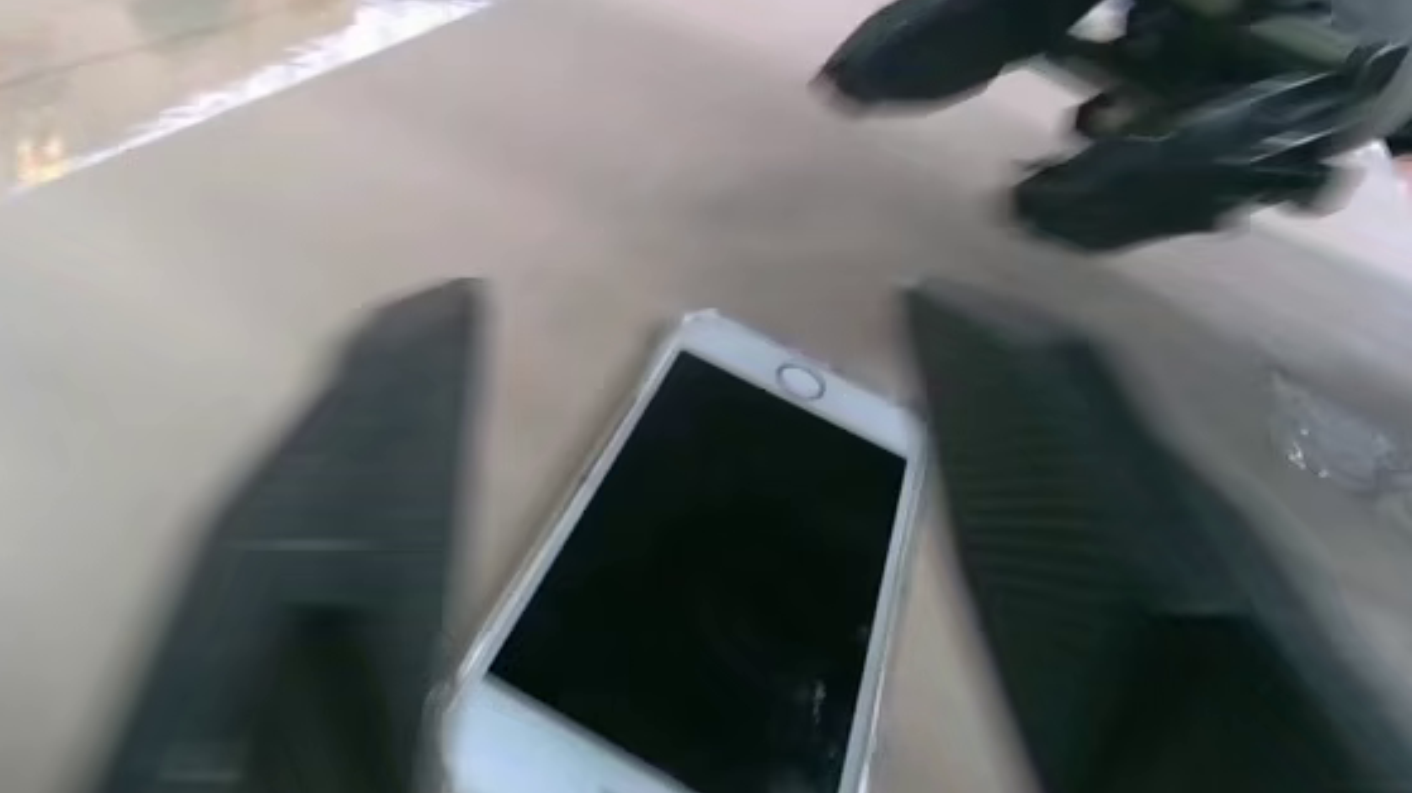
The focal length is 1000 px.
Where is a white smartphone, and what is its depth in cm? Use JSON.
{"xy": [663, 708], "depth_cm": 13.9}
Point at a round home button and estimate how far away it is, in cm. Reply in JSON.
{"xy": [796, 380], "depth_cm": 20.7}
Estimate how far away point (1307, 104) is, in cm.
18.8
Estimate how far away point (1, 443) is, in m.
0.145
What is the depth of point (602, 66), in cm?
31.0
